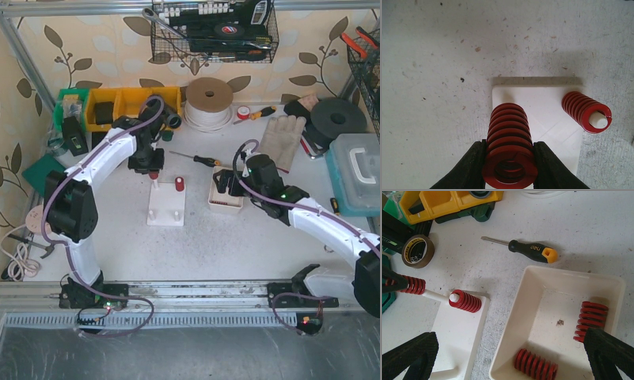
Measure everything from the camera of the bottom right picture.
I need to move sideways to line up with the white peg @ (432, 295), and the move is 14.6 cm left.
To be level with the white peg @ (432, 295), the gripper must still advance 17.7 cm.
